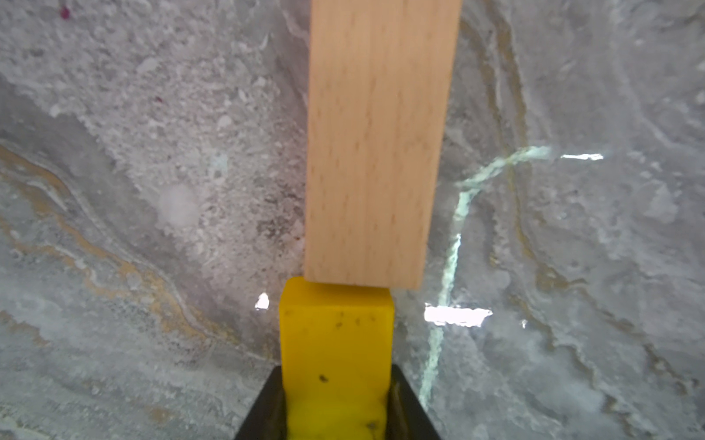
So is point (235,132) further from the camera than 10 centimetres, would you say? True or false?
False
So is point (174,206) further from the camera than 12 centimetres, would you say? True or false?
False
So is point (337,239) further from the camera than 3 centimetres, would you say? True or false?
True
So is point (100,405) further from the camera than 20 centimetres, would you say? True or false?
False
